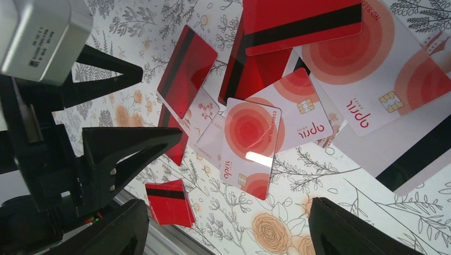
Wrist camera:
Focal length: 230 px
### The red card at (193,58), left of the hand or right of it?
left

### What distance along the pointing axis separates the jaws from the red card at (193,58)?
168 mm

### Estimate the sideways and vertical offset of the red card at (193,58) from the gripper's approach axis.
left by 40 mm, up by 38 mm

